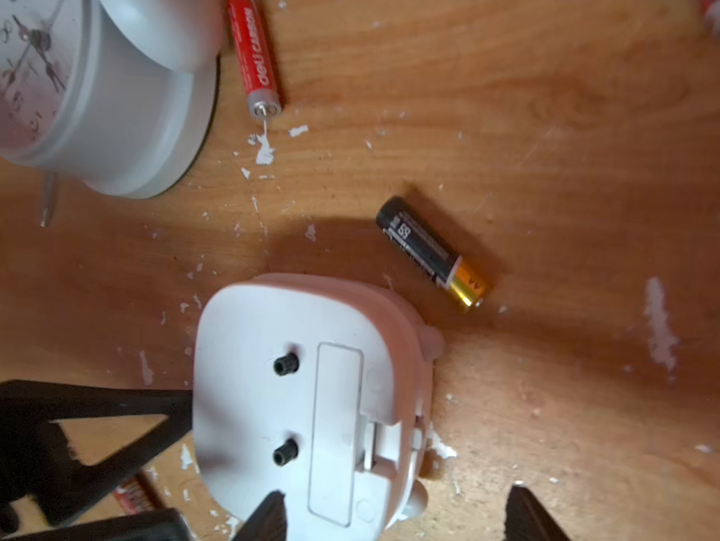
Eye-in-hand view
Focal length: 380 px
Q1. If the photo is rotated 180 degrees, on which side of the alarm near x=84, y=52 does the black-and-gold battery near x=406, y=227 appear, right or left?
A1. left

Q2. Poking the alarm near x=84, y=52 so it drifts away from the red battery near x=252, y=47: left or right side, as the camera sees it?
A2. right

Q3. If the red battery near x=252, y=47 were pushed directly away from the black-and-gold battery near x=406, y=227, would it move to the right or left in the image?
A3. left

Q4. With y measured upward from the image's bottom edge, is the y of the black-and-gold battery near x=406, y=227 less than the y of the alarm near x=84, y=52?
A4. yes

